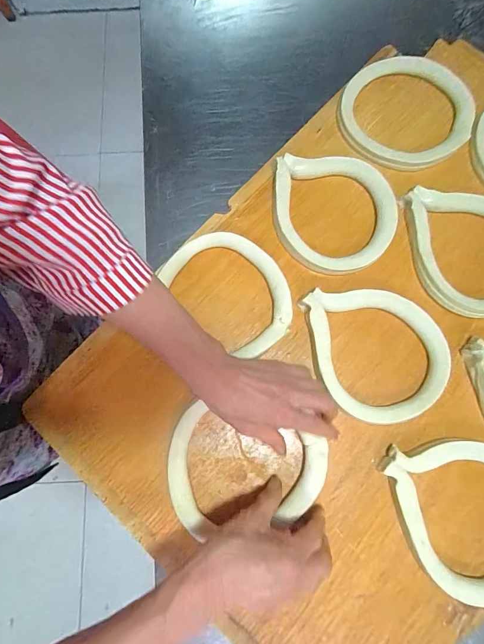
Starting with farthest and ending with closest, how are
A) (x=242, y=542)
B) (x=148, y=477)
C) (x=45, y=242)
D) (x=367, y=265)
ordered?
(x=367, y=265) → (x=148, y=477) → (x=242, y=542) → (x=45, y=242)

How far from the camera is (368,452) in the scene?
41.7cm

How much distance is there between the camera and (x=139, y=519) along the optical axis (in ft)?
1.27

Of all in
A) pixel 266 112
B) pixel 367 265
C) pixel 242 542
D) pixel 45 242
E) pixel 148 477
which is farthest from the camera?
pixel 266 112

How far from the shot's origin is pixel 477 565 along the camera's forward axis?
0.40 meters

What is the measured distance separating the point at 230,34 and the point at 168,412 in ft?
1.92

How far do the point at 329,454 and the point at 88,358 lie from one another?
0.993 feet

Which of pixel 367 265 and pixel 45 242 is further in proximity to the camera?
pixel 367 265

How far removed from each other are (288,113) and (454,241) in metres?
0.29

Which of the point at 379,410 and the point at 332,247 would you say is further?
the point at 332,247

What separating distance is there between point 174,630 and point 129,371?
0.24 m

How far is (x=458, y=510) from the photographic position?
16.19 inches

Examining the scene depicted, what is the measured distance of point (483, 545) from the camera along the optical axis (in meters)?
0.41

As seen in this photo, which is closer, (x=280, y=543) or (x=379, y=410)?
(x=280, y=543)

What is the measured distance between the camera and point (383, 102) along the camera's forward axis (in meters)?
0.51

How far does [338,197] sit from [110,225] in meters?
0.32

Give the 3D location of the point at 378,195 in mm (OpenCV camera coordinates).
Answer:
(178, -165, 461)

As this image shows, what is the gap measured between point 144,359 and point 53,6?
2.16 meters

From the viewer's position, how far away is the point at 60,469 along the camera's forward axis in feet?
3.72

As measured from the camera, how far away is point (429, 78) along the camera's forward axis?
1.700ft

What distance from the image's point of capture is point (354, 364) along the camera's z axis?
1.443 ft

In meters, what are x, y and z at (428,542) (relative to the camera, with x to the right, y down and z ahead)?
(0.196, 0.233, 0.390)

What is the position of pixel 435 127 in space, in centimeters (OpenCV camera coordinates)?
(27.5, -27.8, 50.3)
